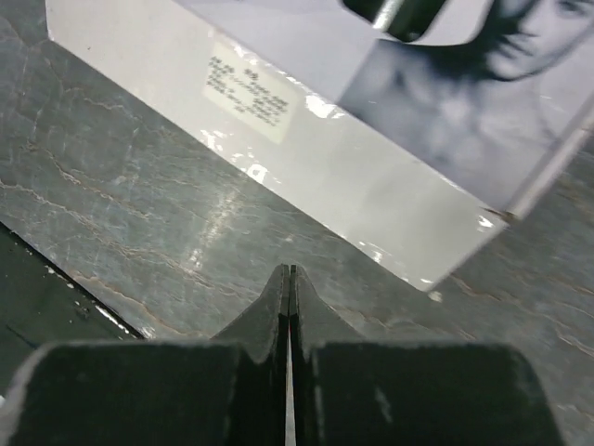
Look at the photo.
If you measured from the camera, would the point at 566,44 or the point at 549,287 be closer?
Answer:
The point at 566,44
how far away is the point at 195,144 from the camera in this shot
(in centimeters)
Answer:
About 24.2 centimetres
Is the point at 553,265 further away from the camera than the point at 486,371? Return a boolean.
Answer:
True
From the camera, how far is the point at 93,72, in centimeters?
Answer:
About 24.9 centimetres
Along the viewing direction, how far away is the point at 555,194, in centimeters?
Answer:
About 20.8 centimetres
